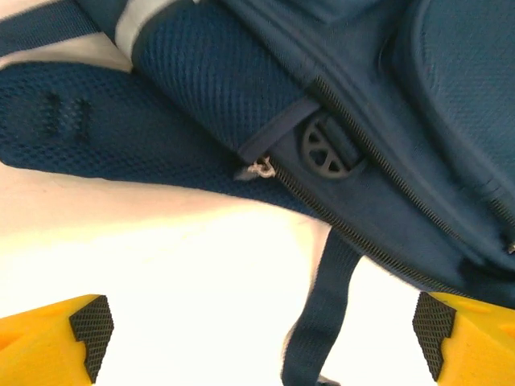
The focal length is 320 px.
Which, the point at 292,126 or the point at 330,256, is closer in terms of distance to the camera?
the point at 292,126

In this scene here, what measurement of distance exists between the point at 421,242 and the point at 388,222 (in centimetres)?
2.0

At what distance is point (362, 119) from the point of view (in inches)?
5.16

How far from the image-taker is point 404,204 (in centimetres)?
14.3

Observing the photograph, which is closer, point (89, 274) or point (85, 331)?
point (85, 331)

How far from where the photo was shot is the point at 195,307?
17.8 cm

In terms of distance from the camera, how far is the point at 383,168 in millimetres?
137

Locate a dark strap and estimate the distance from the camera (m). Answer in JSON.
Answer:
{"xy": [317, 314], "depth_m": 0.188}

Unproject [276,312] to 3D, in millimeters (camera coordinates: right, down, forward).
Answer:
(11, 71, 187)

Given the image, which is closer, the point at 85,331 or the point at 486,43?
the point at 85,331

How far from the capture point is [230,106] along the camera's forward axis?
5.11 inches

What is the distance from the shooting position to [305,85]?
13.0 cm

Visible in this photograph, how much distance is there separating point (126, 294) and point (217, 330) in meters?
0.06

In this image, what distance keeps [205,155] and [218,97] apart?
0.04m

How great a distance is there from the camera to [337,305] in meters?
0.19

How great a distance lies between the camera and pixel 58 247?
16.6 cm

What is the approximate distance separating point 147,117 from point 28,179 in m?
0.07

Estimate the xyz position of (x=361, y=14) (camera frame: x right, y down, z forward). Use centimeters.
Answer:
(4.6, -8.0, 14.0)
